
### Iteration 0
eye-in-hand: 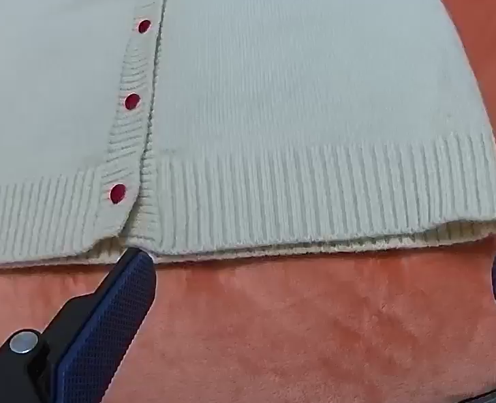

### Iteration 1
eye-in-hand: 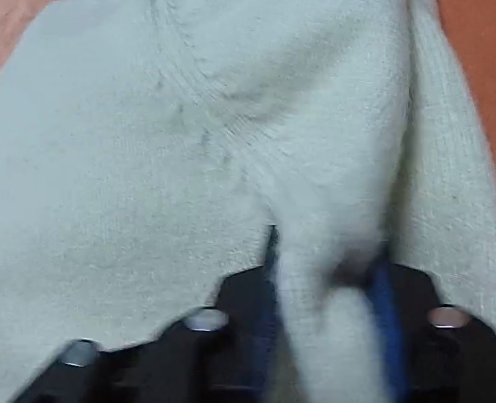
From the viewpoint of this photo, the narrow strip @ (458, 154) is 12.1 centimeters away.
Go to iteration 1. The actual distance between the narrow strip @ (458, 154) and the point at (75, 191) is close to 14.8 centimeters.
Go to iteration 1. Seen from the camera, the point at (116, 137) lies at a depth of 17.1 centimeters.
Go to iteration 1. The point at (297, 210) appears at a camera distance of 12.3 centimeters.
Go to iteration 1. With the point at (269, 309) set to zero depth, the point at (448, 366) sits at -2.2 centimeters.
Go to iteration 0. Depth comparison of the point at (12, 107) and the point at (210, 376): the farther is the point at (12, 107).
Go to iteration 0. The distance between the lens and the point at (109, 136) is 26.3 centimeters.
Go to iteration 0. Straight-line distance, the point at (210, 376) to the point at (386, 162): 14.9 centimeters.
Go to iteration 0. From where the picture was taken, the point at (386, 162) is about 22.6 centimeters away.
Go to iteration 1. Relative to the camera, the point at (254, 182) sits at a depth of 14.0 centimeters.
